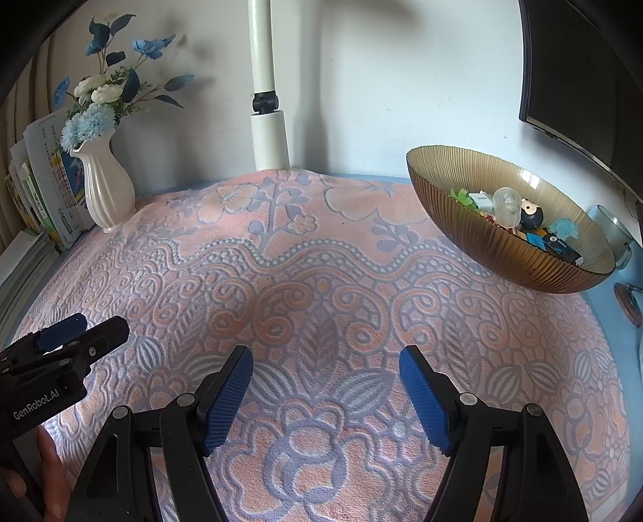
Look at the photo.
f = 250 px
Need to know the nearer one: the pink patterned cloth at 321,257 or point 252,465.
point 252,465
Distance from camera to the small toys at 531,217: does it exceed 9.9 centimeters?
Yes
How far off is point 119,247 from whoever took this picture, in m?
0.248
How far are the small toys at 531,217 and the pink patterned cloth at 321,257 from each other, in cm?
27.1
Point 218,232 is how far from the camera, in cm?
24.9
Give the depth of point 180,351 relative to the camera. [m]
0.149
